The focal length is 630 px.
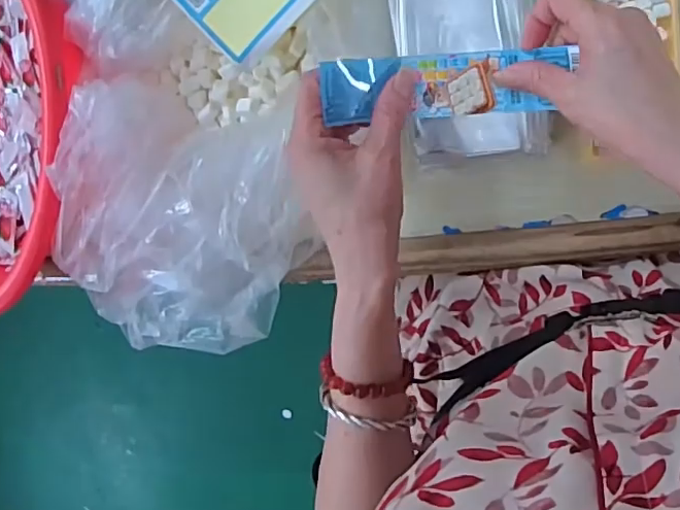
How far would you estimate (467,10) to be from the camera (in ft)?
1.153

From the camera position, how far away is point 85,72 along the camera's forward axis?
450 mm

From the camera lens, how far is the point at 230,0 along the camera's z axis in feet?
1.267

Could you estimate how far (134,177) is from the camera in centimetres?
43.2

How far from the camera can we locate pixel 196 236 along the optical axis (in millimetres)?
425

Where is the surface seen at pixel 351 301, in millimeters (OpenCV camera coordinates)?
(6, 26, 352)

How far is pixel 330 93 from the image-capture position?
35.0 cm

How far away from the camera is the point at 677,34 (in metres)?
0.380

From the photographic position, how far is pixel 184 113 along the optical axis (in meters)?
0.469

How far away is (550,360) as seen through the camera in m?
0.351
